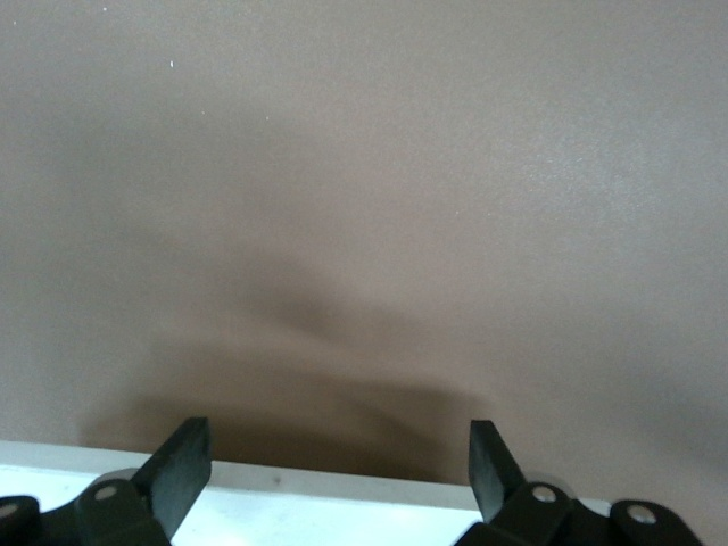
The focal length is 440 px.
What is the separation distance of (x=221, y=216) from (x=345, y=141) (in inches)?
2.77

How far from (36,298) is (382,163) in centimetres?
19.4

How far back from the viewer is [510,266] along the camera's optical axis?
21.7 cm

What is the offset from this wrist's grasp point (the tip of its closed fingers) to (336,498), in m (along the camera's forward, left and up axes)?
(0.053, 0.005, -0.047)

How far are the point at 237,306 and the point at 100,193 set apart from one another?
0.085 m

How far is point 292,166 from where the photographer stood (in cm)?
20.8

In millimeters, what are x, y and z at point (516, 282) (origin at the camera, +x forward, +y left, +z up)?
(219, -74, -2)

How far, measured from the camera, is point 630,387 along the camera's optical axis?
0.762 ft

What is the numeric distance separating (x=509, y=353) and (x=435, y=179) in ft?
0.321

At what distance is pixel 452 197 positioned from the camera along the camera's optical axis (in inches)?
8.23

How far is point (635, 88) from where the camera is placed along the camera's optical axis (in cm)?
19.4

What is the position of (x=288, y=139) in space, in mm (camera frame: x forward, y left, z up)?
(204, 37, 64)

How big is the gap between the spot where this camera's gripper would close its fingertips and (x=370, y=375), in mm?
73

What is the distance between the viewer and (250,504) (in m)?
0.219

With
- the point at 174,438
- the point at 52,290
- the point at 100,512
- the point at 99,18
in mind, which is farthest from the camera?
the point at 52,290

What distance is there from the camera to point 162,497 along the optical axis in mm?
117

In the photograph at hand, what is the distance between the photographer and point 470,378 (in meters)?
0.234

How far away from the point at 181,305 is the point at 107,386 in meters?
0.067

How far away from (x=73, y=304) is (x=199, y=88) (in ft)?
0.430

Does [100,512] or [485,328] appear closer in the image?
[100,512]

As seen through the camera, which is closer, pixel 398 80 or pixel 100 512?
pixel 100 512

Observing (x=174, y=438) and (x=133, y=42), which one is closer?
(x=174, y=438)

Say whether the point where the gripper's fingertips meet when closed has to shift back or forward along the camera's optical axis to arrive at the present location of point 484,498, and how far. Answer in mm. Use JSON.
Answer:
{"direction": "back", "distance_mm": 32}

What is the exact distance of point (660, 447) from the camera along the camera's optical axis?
24.1 cm

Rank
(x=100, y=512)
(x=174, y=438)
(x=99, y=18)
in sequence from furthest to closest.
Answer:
1. (x=99, y=18)
2. (x=174, y=438)
3. (x=100, y=512)

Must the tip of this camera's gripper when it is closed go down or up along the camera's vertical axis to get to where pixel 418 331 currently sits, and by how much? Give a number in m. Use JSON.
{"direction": "up", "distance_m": 0.035}

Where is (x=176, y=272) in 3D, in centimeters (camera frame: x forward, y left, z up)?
(22.3, 9.7, 0.3)
